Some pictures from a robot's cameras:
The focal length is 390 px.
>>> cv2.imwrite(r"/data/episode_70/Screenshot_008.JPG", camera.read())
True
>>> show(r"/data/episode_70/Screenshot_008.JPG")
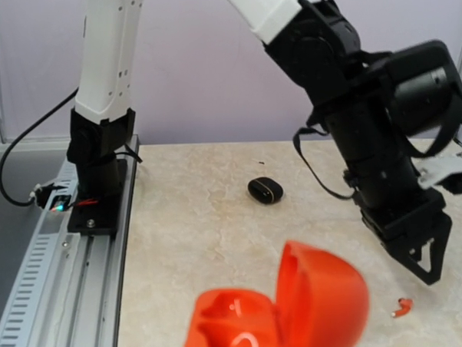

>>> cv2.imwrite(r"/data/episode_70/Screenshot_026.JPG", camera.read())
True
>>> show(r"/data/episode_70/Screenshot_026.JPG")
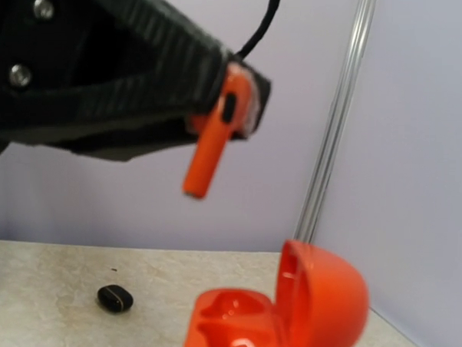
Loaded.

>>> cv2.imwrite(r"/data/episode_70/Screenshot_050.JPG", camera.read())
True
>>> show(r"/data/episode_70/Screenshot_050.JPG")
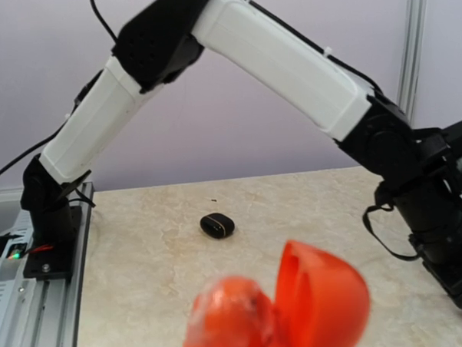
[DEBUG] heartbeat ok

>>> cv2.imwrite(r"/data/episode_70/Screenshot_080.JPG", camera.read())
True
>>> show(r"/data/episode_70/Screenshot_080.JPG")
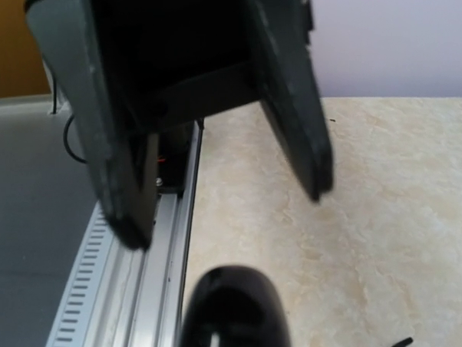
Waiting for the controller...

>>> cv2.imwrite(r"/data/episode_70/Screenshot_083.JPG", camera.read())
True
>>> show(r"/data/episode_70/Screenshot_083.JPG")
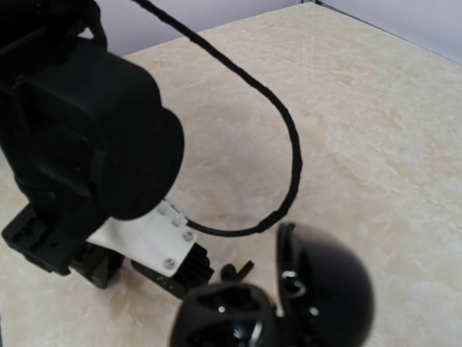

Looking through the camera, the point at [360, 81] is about 552 millimeters away.
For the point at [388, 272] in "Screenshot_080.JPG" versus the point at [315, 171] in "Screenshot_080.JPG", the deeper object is the point at [388, 272] in "Screenshot_080.JPG".
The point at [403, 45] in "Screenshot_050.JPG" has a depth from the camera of 859 millimeters.
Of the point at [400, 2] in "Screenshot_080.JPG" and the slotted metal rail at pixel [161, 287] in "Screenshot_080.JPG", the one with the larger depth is the point at [400, 2] in "Screenshot_080.JPG".
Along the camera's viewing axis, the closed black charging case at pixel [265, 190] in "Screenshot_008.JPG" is 594 millimeters out.
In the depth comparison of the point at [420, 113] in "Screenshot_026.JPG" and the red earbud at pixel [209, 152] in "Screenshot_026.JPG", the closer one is the red earbud at pixel [209, 152] in "Screenshot_026.JPG".
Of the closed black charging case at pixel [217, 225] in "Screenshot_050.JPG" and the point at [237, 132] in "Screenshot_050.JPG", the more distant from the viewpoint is the point at [237, 132] in "Screenshot_050.JPG".
